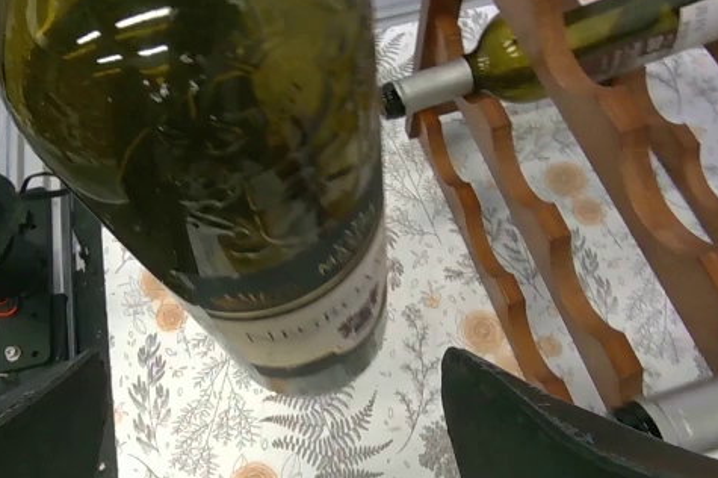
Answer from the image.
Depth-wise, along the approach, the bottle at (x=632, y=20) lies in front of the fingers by 326 mm.
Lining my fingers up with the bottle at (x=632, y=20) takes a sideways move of 251 mm to the right.
